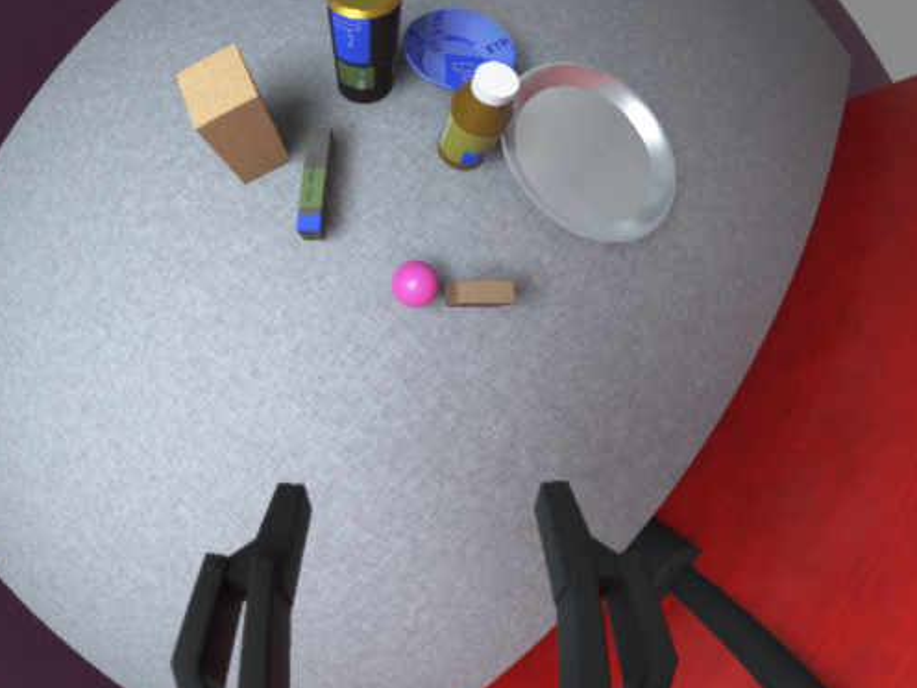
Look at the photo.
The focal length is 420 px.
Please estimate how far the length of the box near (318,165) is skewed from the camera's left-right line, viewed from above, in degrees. 86 deg.
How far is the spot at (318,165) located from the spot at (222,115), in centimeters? 9.7 centimetres.
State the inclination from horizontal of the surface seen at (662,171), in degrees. 45 deg.
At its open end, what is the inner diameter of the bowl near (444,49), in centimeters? 10.1 centimetres.
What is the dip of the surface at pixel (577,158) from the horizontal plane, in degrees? 0 deg.
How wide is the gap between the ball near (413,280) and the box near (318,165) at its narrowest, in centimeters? 6.7 centimetres.
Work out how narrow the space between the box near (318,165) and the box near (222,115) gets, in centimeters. 2.0 centimetres.
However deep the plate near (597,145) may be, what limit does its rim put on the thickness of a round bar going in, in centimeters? 19.2 centimetres.
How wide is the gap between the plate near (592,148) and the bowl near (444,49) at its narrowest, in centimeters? 1.2 centimetres.
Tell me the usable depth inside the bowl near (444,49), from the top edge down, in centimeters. 3.0 centimetres.
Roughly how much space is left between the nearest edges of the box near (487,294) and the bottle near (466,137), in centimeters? 10.9 centimetres.
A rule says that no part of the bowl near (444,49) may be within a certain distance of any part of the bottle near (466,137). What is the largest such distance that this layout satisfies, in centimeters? 1.8 centimetres.
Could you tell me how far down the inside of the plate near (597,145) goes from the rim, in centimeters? 1.8 centimetres.
